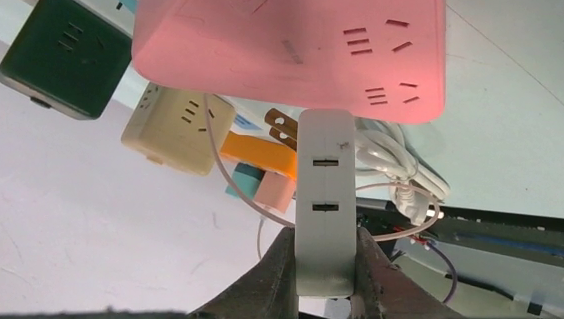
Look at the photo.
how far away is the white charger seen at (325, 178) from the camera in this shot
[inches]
The white charger seen at (325, 178) sits about 4.8 in away.
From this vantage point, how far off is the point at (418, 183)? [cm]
Approximately 36.6 cm.
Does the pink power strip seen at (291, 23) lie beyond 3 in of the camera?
Yes.
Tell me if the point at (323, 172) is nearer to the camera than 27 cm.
Yes.
